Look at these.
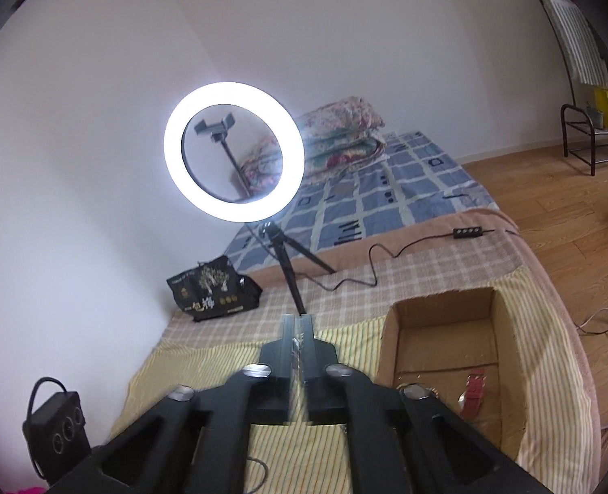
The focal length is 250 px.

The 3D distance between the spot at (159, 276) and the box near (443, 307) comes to 31.4 in.
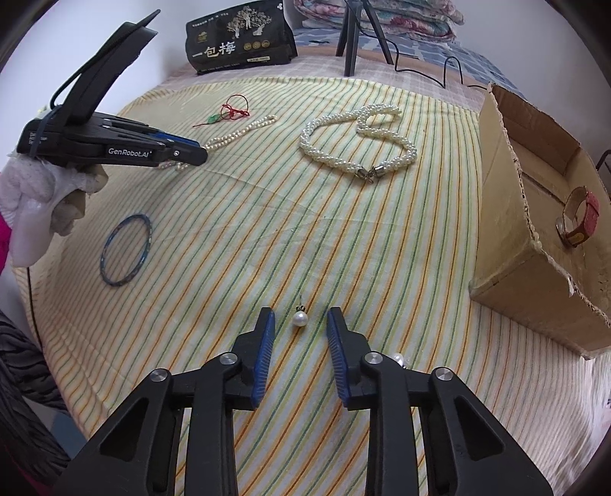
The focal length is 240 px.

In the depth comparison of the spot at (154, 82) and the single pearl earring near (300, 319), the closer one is the single pearl earring near (300, 319).
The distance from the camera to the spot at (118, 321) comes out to 5.2 in.
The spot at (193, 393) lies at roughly 2.5 in from the camera.
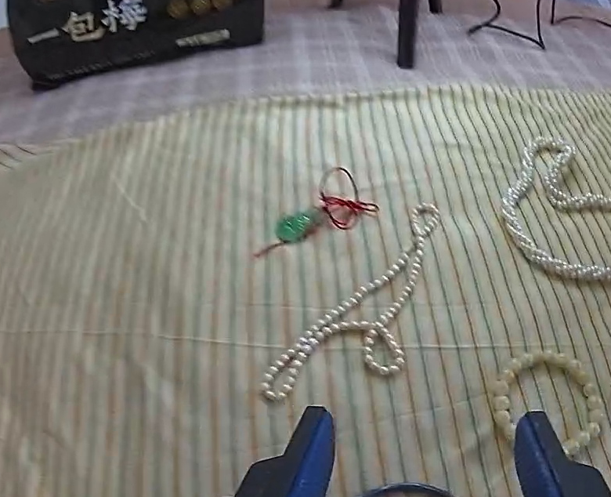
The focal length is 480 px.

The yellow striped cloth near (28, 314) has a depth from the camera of 9.6 in.
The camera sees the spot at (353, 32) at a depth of 17.1 in.
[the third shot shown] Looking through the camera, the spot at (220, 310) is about 9.6 in away.
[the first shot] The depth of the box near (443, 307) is 12.3 in.
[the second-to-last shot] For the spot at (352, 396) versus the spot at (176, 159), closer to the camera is the spot at (352, 396).
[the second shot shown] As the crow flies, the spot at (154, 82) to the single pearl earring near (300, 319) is 26.6 in.
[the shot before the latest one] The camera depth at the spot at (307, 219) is 5.9 in.
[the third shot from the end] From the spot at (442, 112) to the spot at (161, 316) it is 70.5 in.
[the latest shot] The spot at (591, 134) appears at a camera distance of 13.4 in.
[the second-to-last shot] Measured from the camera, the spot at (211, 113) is 9.8 in away.
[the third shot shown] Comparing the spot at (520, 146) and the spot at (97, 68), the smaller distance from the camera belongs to the spot at (520, 146).
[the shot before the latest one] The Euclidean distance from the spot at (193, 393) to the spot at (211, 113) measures 12.0 in.
